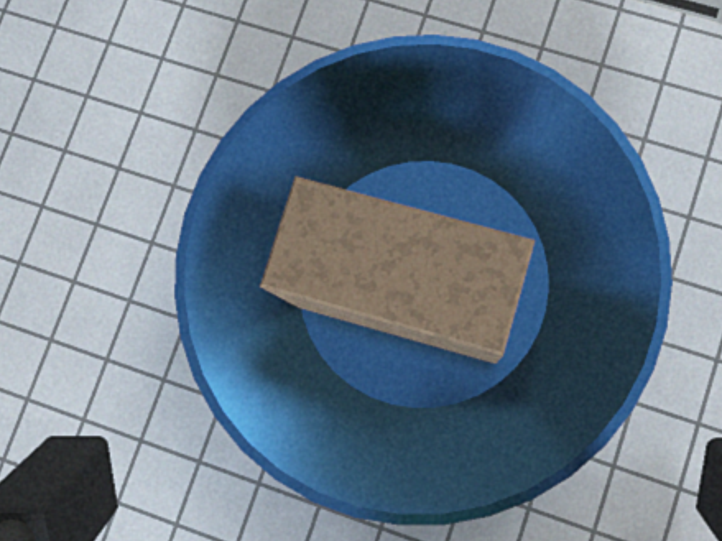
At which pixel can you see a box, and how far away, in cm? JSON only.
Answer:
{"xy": [398, 268], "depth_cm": 16.4}

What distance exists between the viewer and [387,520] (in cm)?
17.2

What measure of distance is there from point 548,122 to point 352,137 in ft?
0.20

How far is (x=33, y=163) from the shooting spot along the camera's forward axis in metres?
0.24

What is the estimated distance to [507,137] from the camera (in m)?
0.20

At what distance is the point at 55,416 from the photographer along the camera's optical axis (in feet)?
0.72

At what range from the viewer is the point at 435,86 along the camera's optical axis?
202mm

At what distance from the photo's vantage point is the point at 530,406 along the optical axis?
0.18 meters

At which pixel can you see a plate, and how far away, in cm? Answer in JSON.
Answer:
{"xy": [398, 393], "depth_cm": 19.9}

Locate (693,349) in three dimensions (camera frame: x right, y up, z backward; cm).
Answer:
(10.2, -2.4, -19.1)

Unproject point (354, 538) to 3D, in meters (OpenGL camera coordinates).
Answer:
(-0.002, -0.082, -0.196)

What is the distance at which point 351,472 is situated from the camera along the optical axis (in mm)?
182

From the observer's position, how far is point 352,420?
19.5 cm
